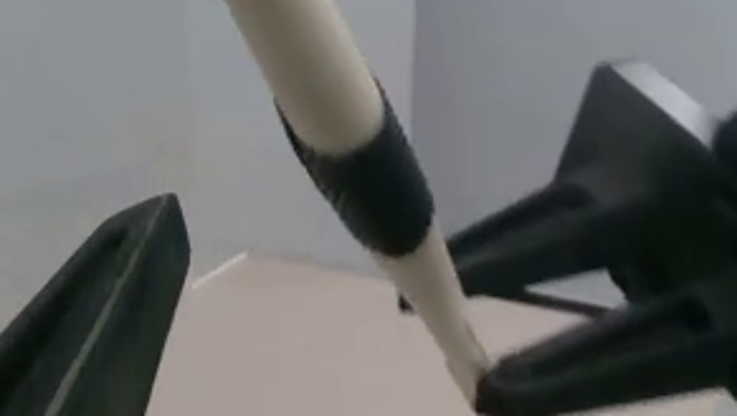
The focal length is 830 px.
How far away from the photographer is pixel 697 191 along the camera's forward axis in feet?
0.663

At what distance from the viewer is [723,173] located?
197 mm

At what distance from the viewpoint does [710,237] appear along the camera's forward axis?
0.200m

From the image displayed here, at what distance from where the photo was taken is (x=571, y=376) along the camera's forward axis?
0.614ft
